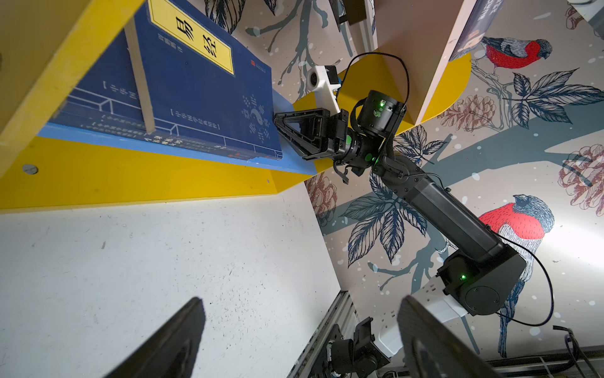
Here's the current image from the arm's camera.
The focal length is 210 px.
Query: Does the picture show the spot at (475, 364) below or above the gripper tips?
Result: Below
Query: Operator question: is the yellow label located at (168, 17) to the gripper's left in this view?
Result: Yes
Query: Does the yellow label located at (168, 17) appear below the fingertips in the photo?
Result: No
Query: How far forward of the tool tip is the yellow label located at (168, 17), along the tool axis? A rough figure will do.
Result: 0.17 m
